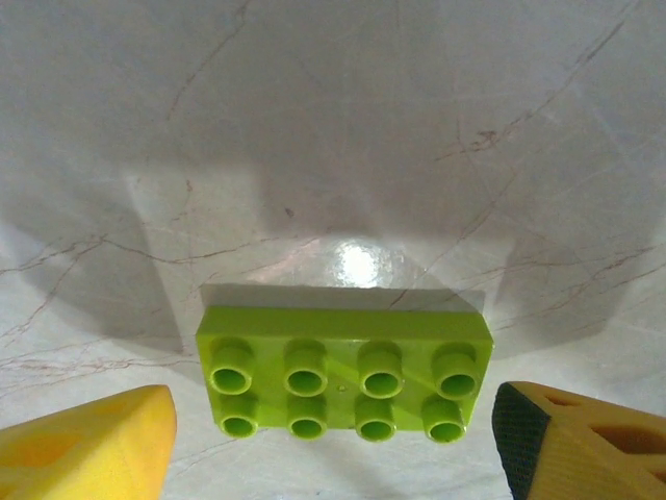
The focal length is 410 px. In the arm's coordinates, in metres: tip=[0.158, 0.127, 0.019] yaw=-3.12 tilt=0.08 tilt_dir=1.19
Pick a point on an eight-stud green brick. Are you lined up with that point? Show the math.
Eight-stud green brick: pixel (346, 380)
Where the gripper would land: (334, 400)
Gap right in the image ~ 0.003 m
Gap up in the image ~ 0.005 m
Image right, in the arm's axes = (cos(yaw), sin(yaw)) = (cos(-3.12), sin(-3.12)) = (-1.000, -0.022)
Image up, in the arm's axes = (-sin(yaw), cos(yaw)) = (0.022, -1.000)
Move = gap right * image right + gap up * image up = 0.003 * (-1.000, -0.022) + 0.005 * (0.022, -1.000) = (-0.003, -0.005) m
New position = tip + move = (0.158, 0.127) + (-0.003, -0.005) = (0.155, 0.122) m
Distance to move = sqrt((-0.003)**2 + (-0.005)**2) = 0.006 m
Lined up (within 0.02 m)? 0.006 < 0.02, so yes
